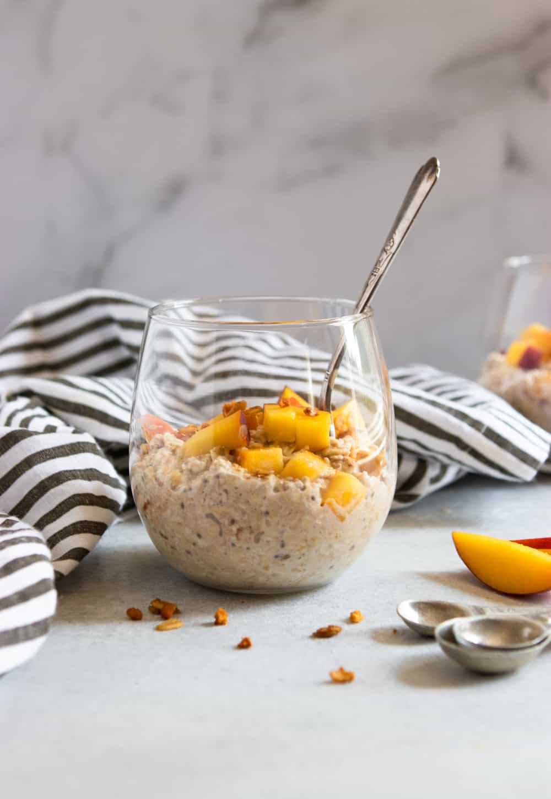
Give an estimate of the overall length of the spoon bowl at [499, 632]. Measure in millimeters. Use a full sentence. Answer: The real-world length of the spoon bowl at [499, 632] comes to approximately 31 millimeters.
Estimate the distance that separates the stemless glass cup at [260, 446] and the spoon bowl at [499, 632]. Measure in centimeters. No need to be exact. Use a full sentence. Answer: The estimated distance from the spoon bowl at [499, 632] to the stemless glass cup at [260, 446] is 10 centimeters.
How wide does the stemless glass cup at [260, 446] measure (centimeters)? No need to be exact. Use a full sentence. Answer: In reality, the stemless glass cup at [260, 446] is 9 centimeters wide.
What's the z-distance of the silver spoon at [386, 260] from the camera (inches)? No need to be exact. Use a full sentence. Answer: The camera sees the silver spoon at [386, 260] at a depth of 20 inches.
